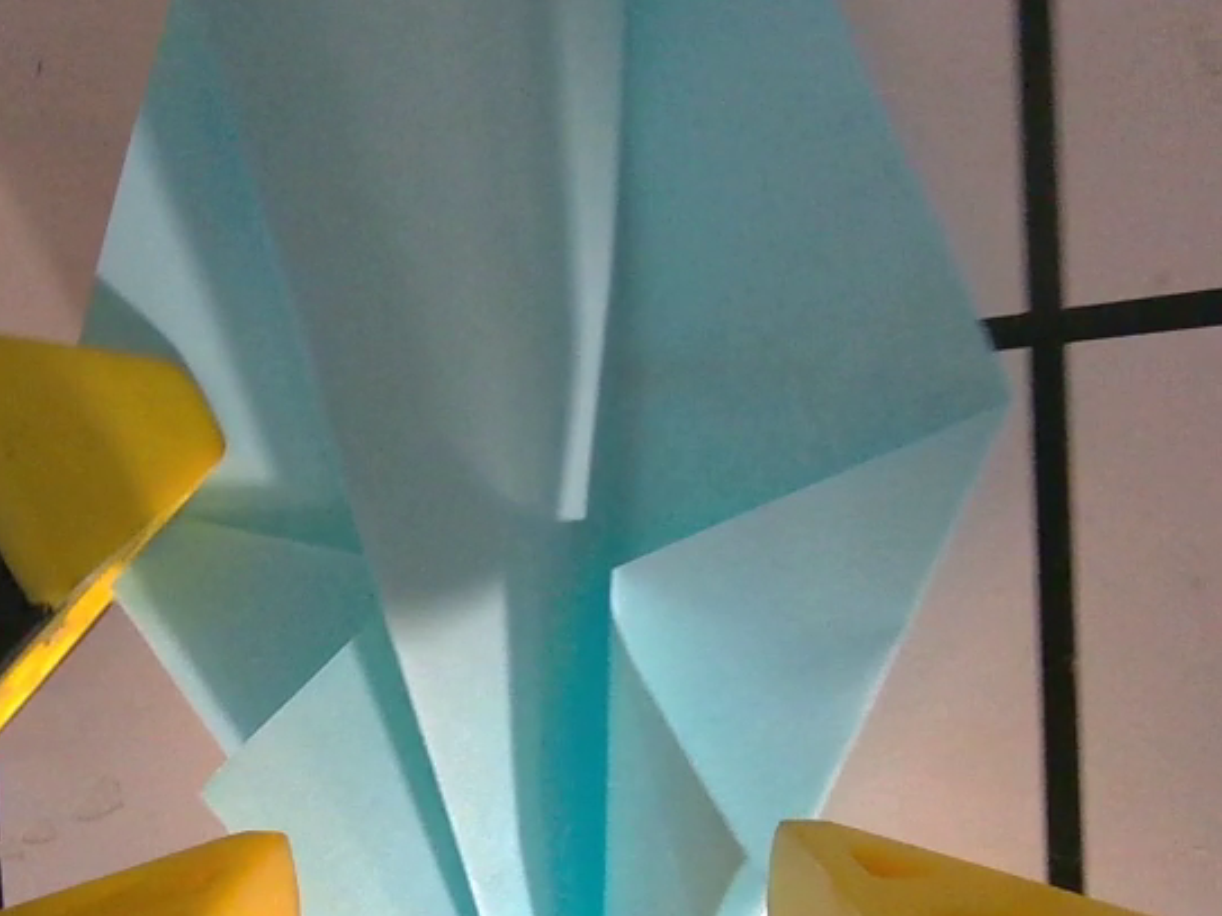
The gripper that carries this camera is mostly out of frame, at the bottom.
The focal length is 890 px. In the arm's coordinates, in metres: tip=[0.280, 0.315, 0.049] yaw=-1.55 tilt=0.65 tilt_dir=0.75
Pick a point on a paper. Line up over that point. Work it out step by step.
Paper: at (565, 311)
Where the gripper would land: (630, 798)
Error right in the picture ≈ -0.008 m
Error up in the picture ≈ 0.068 m
Picture right, in the arm's axes = (cos(yaw), sin(yaw)) = (cos(-1.55), sin(-1.55)) = (0.021, -1.000)
Picture up, in the arm's axes = (-sin(yaw), cos(yaw)) = (1.000, 0.021)
Move = error right × picture right + error up × picture up = -0.008 × (0.021, -1.000) + 0.068 × (1.000, 0.021) = (0.068, 0.009) m
Goal = tip + move = (0.280, 0.315) + (0.068, 0.009) = (0.348, 0.324) m
Distance to move = √(0.068² + 0.009²) = 0.069 m
Lined up to begin with (within 0.02 m)? 0.069 ≥ 0.02, so no
